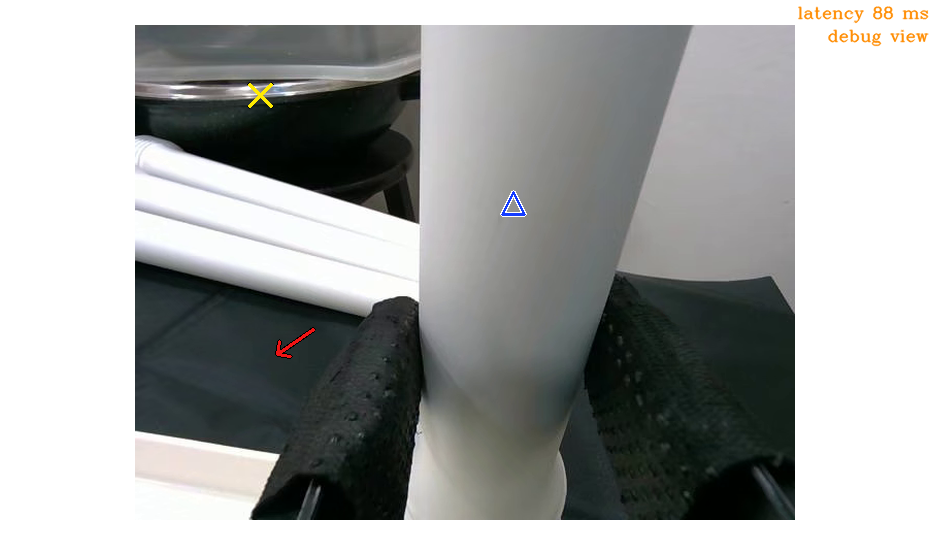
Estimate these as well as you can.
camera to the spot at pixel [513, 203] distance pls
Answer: Roughly 6.0 centimetres.
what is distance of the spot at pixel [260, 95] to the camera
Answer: Roughly 36.6 centimetres.
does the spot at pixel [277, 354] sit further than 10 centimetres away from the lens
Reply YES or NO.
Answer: YES
